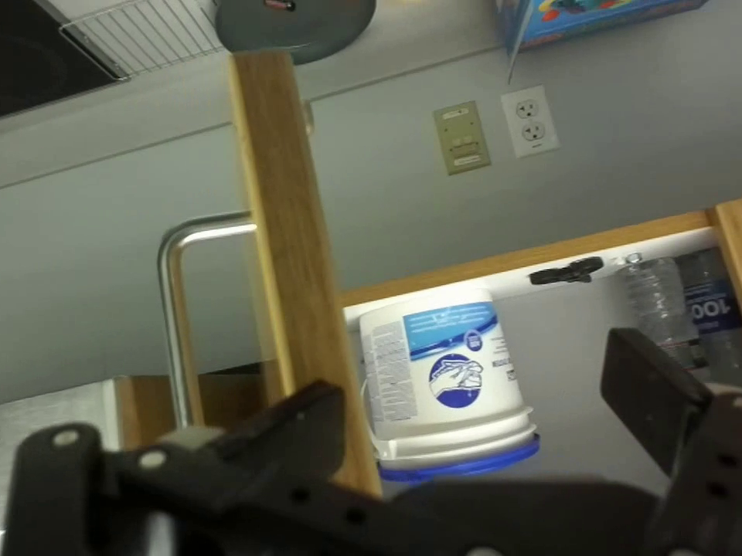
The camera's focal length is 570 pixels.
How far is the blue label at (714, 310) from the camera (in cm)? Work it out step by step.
Real size ≈ 5.9 cm
Edge pixels: (708, 283), (719, 331)
Size in the image = √((719 - 708)² + (331 - 283)²) = 49 px
Distance = focal length × real size / size in the image = 570 × 5.9 / 49 = 68.6 cm
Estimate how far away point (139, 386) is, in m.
0.361
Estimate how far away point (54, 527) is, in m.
0.081
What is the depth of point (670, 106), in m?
0.894
